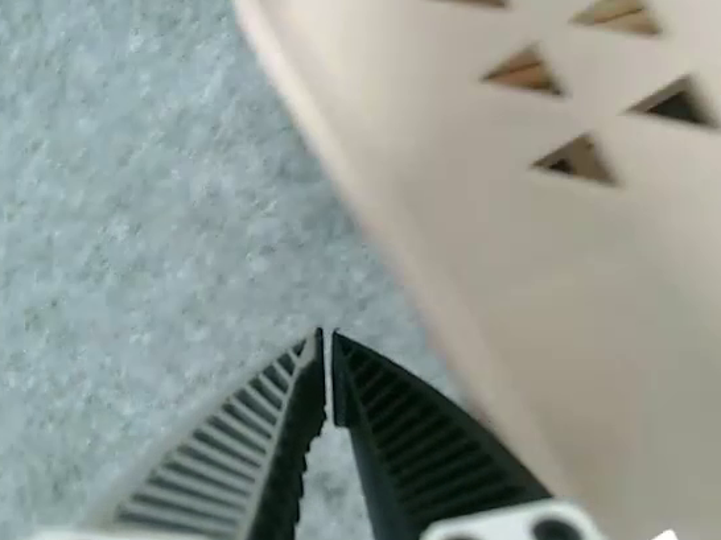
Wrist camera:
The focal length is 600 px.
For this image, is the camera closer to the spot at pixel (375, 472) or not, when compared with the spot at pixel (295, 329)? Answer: Yes
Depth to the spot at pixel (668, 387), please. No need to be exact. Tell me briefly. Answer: Roughly 12 centimetres.
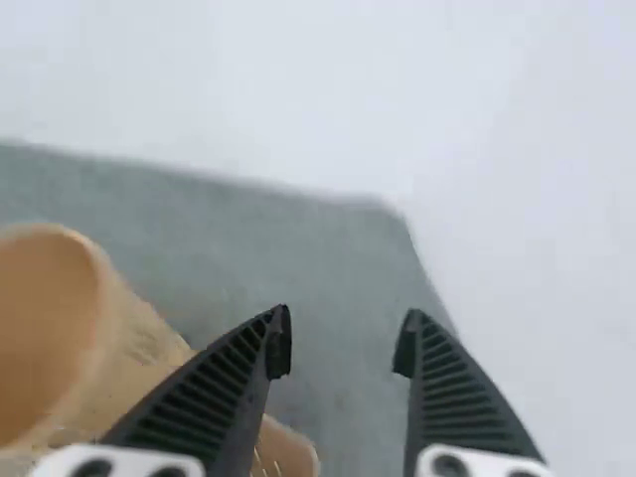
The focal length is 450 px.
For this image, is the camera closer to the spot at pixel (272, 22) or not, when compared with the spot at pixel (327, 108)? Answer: Yes
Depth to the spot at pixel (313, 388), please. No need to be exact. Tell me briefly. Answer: Roughly 43 centimetres.
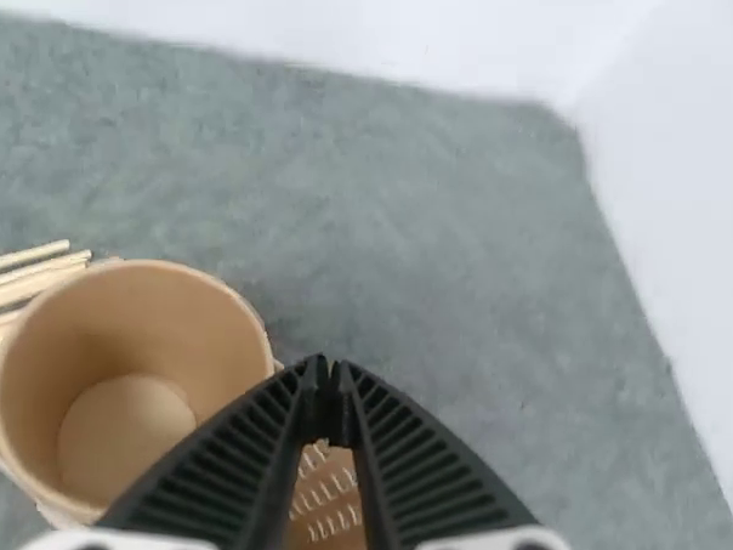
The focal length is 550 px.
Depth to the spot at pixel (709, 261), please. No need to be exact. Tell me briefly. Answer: Roughly 49 centimetres.
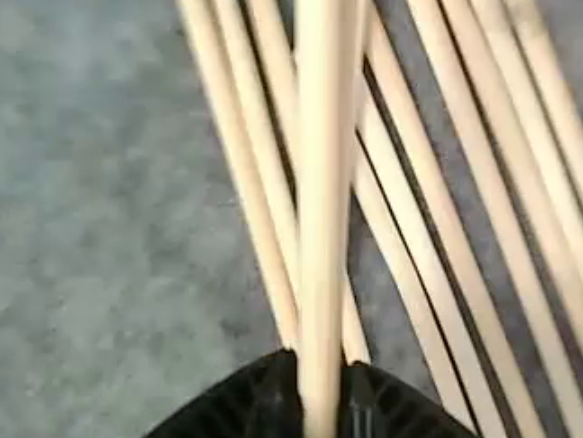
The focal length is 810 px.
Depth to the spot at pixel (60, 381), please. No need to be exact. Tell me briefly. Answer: Roughly 20 centimetres.
